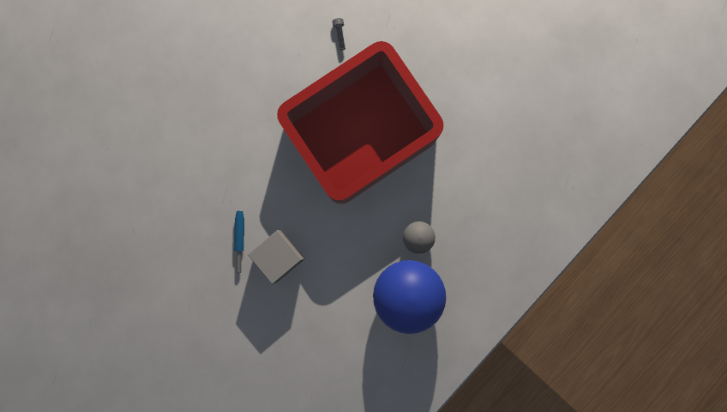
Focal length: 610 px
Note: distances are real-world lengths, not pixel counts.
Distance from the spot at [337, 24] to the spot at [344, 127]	8.6 centimetres
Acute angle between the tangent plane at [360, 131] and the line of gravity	90°
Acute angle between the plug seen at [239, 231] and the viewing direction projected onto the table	1°
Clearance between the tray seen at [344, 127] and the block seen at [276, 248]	4.8 centimetres
